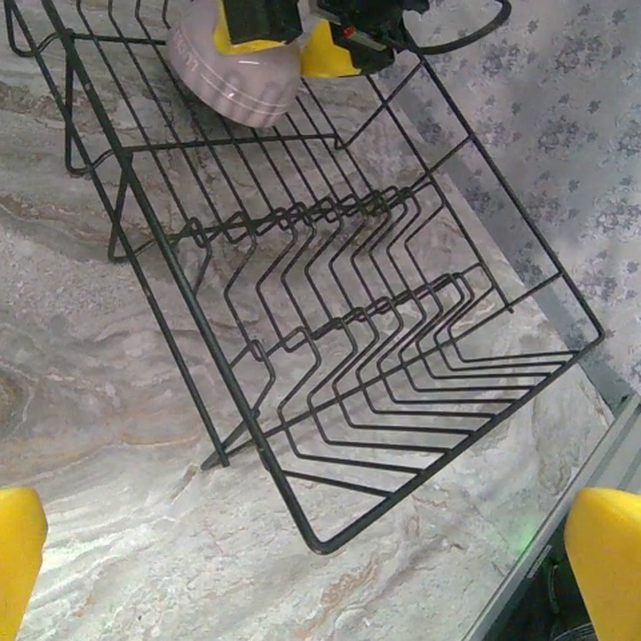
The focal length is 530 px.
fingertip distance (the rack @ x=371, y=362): 35 centimetres.
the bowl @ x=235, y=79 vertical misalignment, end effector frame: 7 centimetres up.
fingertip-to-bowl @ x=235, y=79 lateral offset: 5 centimetres to the left.
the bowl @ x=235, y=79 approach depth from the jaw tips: 36 centimetres.
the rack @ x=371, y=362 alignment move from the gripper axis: 6 centimetres to the right, 15 centimetres down.
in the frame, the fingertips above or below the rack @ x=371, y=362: Below.
